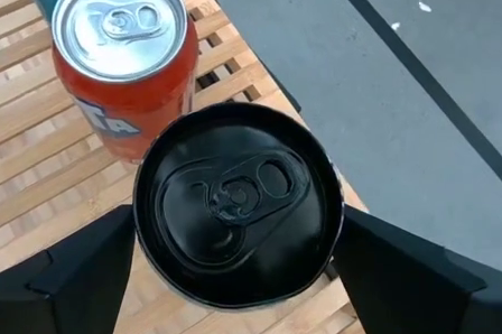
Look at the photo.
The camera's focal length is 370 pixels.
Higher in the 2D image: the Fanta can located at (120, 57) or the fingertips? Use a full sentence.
The Fanta can located at (120, 57) is higher in the 2D image.
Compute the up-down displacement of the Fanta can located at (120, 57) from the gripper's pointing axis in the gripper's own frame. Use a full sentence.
For the arm to point straight at the Fanta can located at (120, 57), its up/down shift in the gripper's own frame is 41 millimeters up.
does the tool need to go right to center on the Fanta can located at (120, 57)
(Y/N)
N
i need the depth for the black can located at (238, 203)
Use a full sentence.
The depth at the black can located at (238, 203) is 94 millimeters.
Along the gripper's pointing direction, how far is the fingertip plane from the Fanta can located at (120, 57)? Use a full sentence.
Along where the gripper points, the separation between its tips and the Fanta can located at (120, 57) is 53 millimeters.
